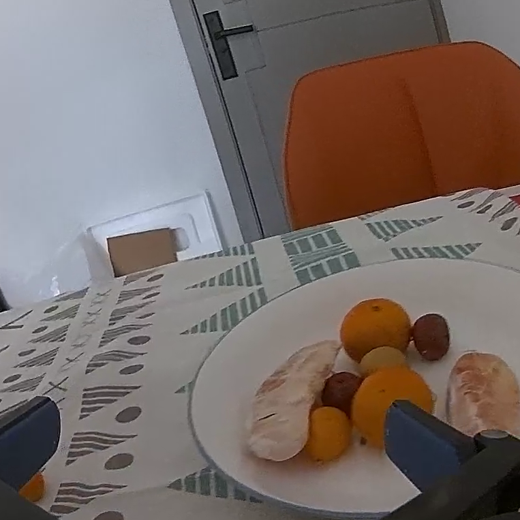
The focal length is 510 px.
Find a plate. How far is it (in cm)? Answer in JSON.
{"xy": [501, 311], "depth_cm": 26.1}
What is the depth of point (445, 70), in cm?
71.9
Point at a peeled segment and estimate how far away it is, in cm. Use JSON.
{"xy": [285, 397], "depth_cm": 25.1}
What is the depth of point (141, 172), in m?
1.75
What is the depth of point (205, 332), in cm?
39.7
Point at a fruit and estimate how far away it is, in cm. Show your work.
Pixel: (373, 324)
Edge pixels: (340, 336), (410, 320)
Span in the image = sqrt((410 - 340)^2 + (336 - 320)^2) = 72 px
Real span: about 4.2 cm
Distance from the camera = focal length * real span / span in the image = 510 * 4.2 / 72 = 29.8 cm
